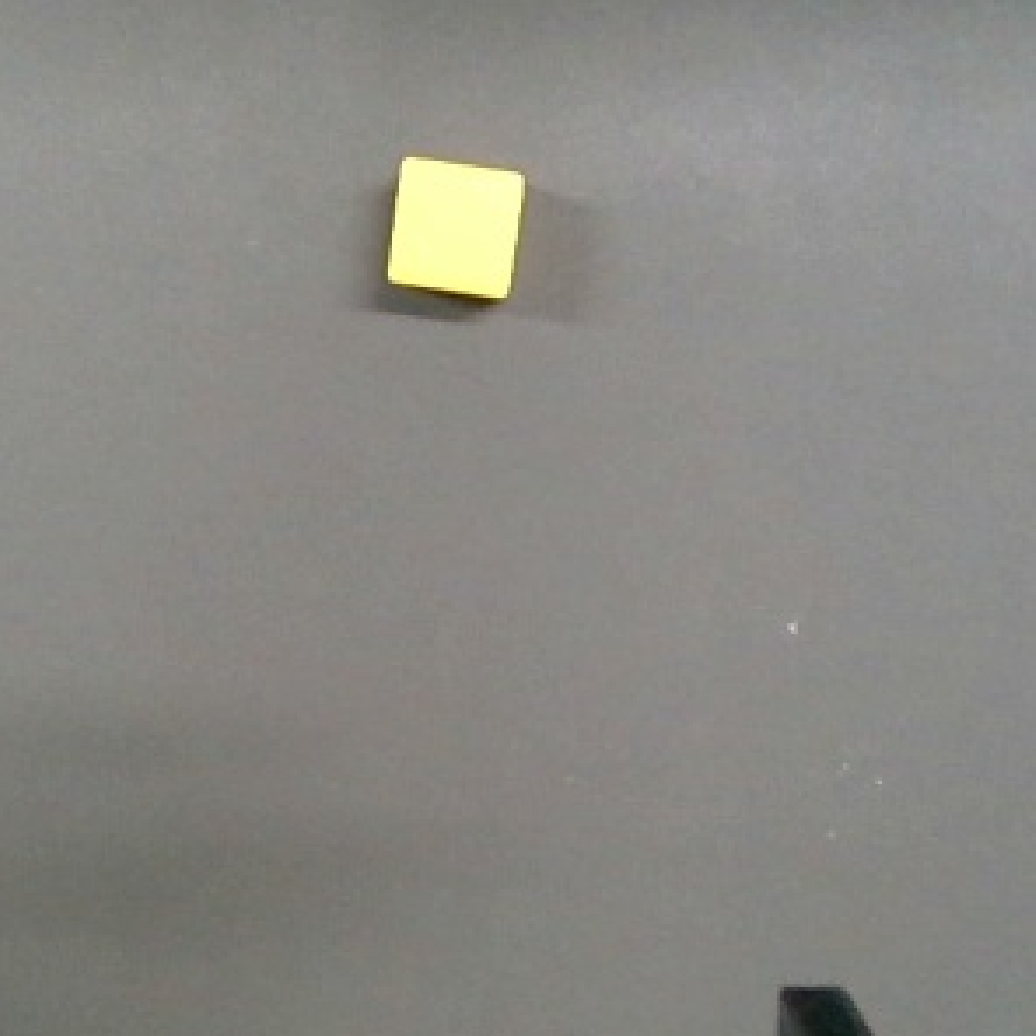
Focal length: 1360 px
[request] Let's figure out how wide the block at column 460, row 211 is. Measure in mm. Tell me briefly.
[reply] That'd be about 49 millimetres.
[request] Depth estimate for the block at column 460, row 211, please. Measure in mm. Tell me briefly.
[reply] That's 543 millimetres.
